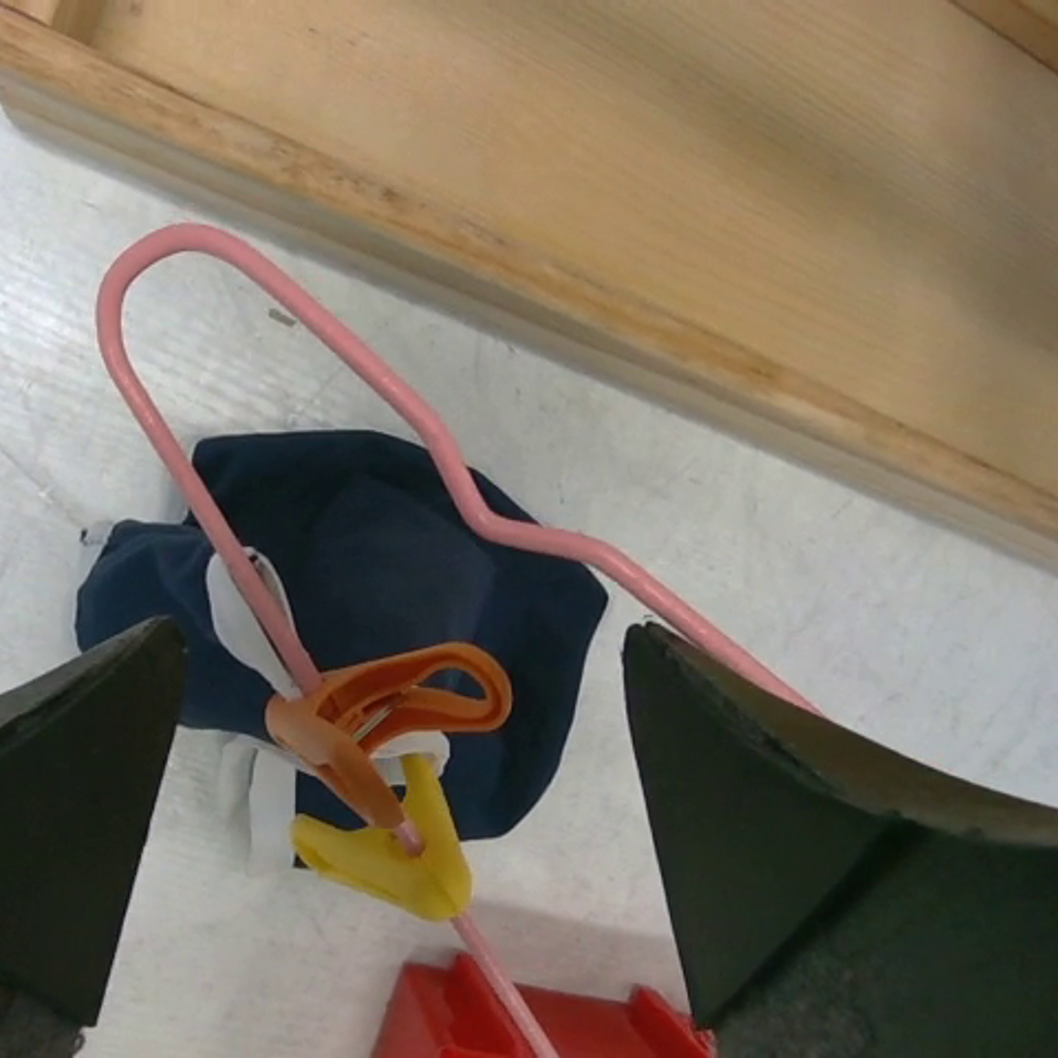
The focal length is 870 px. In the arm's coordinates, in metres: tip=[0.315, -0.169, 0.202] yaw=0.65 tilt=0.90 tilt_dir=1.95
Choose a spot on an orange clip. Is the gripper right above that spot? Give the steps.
Orange clip: pixel (369, 704)
Spot straight below the gripper: (282, 573)
Offset right in the picture ≈ -0.002 m
Offset up in the picture ≈ -0.015 m
Picture right, in the arm's axes = (cos(yaw), sin(yaw)) = (cos(0.65), sin(0.65)) = (0.796, 0.605)
Picture up, in the arm's axes = (-sin(yaw), cos(yaw)) = (-0.605, 0.796)
Move = offset right × picture right + offset up × picture up = -0.002 × (0.796, 0.605) + (-0.015) × (-0.605, 0.796) = (0.007, -0.013) m
Target = tip + move = (0.315, -0.169) + (0.007, -0.013) = (0.322, -0.182) m
Distance to move = √(0.007² + (-0.013)²) = 0.015 m
Lined up (within 0.02 m)? 0.015 < 0.02, so yes
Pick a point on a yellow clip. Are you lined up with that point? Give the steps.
Yellow clip: pixel (428, 882)
Spot straight below the gripper: (282, 573)
Offset right in the picture ≈ 0.011 m
Offset up in the picture ≈ -0.052 m
Picture right, in the arm's axes = (cos(yaw), sin(yaw)) = (cos(0.65), sin(0.65)) = (0.796, 0.605)
Picture up, in the arm's axes = (-sin(yaw), cos(yaw)) = (-0.605, 0.796)
Move = offset right × picture right + offset up × picture up = 0.011 × (0.796, 0.605) + (-0.052) × (-0.605, 0.796) = (0.040, -0.035) m
Target = tip + move = (0.315, -0.169) + (0.040, -0.035) = (0.355, -0.204) m
Distance to move = √(0.040² + (-0.035)²) = 0.053 m
Lined up (within 0.02 m)? 0.053 ≥ 0.02, so no
